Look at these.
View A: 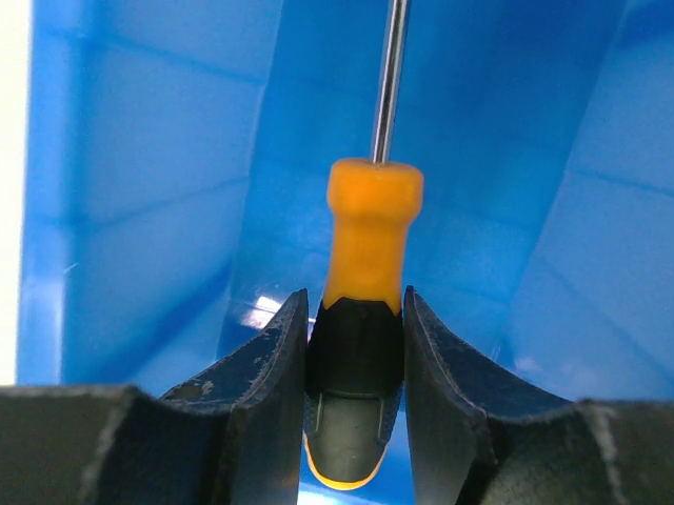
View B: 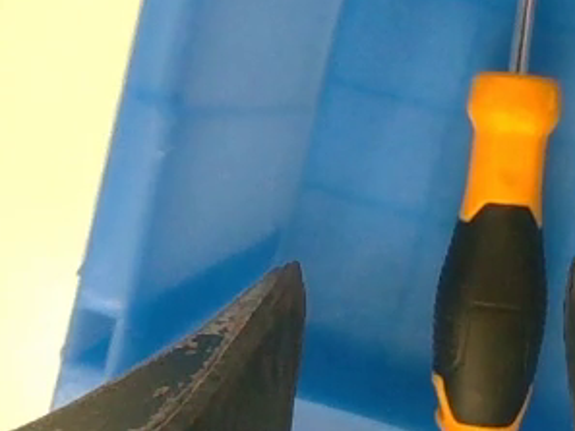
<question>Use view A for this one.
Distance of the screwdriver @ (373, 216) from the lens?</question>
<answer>That's 12.0 cm.</answer>
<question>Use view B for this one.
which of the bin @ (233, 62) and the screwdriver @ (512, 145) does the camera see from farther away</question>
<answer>the screwdriver</answer>
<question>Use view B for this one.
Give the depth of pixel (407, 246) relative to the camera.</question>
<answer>The camera is 25.7 cm from pixel (407, 246).</answer>
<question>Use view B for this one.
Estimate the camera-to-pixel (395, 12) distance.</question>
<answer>Maybe 24.8 cm.</answer>
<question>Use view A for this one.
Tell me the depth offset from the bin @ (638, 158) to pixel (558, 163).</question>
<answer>Depth difference is 4.8 cm.</answer>
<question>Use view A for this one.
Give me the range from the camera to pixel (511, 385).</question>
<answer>I'd say 7.6 cm.</answer>
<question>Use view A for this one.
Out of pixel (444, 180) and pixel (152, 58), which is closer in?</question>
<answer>Pixel (152, 58) is in front.</answer>
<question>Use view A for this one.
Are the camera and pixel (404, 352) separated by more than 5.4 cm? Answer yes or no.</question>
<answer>yes</answer>
